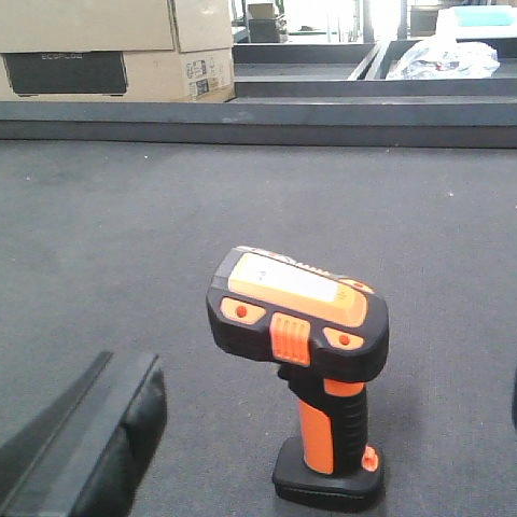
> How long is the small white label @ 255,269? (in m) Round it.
around 0.06 m
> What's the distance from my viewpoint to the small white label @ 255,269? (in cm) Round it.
around 30 cm
